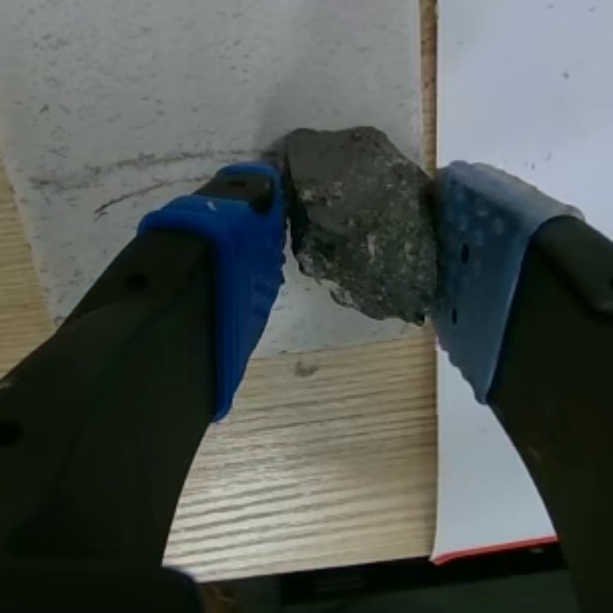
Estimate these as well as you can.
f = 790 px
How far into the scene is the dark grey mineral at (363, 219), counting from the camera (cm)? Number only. 12.0
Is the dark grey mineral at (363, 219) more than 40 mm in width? No.
